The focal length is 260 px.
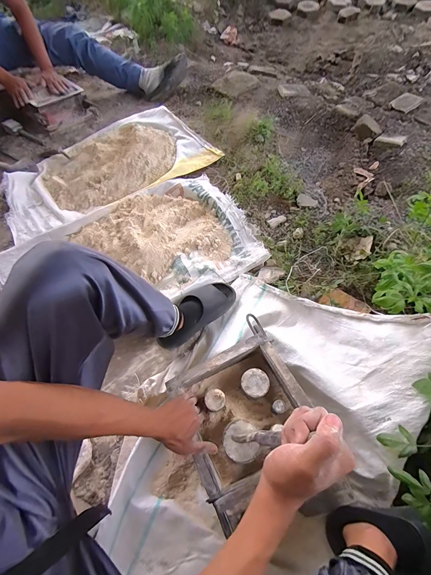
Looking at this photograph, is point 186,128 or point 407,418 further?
point 186,128

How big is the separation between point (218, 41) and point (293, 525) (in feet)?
9.368

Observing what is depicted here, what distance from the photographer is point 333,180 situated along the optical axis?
3.381 ft

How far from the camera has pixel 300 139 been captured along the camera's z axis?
1178 millimetres

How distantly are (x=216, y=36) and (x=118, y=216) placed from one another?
210.5cm

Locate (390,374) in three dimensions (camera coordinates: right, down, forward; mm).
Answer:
(345, 173, 531)

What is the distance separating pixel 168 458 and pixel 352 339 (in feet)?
1.616

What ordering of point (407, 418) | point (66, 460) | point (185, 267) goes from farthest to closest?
point (185, 267), point (407, 418), point (66, 460)

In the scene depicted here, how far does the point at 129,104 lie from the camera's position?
1.346 meters

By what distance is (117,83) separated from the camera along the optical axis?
158.2cm

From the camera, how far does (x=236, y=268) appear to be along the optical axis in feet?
2.781

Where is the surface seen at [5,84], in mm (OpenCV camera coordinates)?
(-959, -924, 1194)

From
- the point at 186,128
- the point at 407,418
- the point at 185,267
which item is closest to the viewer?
the point at 407,418

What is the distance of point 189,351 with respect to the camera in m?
0.708

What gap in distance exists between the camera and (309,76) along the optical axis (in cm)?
187.3

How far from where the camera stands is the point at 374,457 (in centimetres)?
53.1

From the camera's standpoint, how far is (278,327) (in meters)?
0.706

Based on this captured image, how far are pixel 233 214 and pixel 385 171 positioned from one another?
609 mm

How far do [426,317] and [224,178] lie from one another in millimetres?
825

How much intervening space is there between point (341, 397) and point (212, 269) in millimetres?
482

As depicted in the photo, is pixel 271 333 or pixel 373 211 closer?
pixel 271 333

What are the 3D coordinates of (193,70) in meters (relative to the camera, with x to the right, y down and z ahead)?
(-0.120, -1.177, 1.458)

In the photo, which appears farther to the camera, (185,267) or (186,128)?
(186,128)
